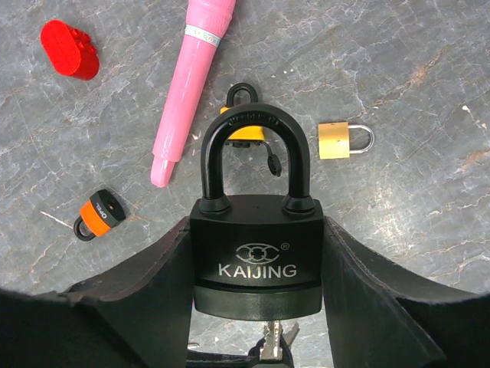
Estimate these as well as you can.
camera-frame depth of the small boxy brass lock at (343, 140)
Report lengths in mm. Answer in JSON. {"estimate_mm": 339}
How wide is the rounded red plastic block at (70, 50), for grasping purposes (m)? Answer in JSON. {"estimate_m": 0.052}
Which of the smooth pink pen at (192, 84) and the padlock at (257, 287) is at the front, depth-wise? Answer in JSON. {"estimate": "padlock"}
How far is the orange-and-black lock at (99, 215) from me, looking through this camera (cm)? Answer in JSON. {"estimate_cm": 39.2}
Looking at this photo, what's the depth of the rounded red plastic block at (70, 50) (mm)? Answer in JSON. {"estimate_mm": 365}
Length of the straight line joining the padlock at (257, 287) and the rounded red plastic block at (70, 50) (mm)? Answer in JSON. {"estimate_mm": 368}
